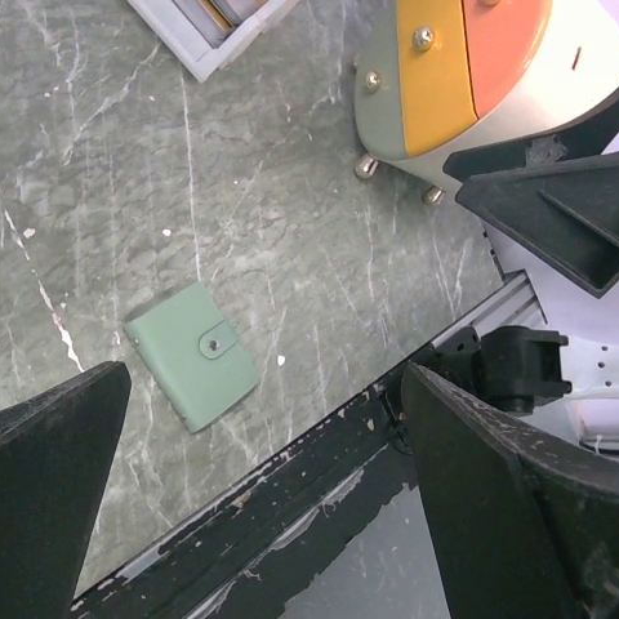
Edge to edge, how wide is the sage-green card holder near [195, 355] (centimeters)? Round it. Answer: 8 cm
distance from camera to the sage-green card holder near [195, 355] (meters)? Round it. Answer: 0.42 m
